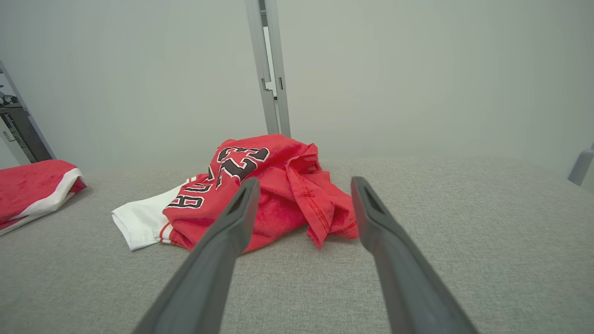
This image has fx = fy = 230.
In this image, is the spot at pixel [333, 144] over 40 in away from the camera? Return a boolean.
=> False
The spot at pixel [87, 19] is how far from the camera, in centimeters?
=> About 67 cm.
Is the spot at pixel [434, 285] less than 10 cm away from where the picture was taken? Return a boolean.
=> True
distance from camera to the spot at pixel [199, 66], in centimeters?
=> About 69 cm.
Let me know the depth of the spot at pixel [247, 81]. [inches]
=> About 27 in.
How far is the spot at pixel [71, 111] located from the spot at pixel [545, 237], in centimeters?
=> About 130 cm.
